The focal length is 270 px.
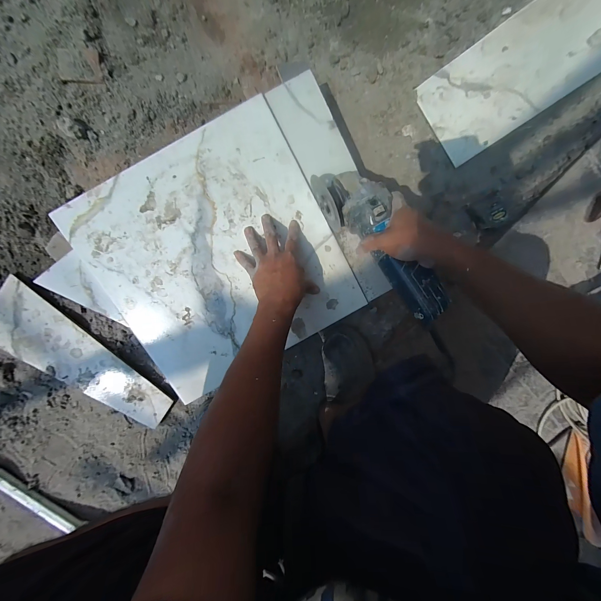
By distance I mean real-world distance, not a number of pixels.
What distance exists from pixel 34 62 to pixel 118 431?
2.447 ft

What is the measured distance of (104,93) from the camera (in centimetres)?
51.2

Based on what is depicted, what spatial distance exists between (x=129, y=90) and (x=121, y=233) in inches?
11.41

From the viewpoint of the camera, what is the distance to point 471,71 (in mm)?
497

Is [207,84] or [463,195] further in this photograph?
[463,195]

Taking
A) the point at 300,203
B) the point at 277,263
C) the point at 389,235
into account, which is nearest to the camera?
the point at 389,235

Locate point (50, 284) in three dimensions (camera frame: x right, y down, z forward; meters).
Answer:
(-0.441, -0.028, 0.475)

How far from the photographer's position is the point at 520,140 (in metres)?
0.548

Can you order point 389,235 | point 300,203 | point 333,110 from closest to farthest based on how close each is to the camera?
point 389,235 → point 300,203 → point 333,110

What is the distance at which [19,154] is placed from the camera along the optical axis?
520 millimetres

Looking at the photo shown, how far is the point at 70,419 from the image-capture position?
611 mm

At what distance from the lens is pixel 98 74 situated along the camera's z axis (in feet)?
1.646

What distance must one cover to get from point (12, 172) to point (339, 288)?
673 millimetres

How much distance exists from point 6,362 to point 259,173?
68.6 centimetres

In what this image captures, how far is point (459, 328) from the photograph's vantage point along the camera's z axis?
0.613m

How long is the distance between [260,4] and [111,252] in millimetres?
521

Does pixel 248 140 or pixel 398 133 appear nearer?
pixel 248 140

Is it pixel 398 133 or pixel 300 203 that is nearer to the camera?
pixel 300 203

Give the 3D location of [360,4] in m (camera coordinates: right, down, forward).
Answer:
(0.116, -0.573, 0.522)

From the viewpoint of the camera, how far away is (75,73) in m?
0.499

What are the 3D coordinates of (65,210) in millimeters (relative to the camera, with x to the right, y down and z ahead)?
(-386, -148, 443)

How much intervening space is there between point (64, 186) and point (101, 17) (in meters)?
0.312

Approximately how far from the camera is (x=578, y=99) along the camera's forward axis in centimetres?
51.9
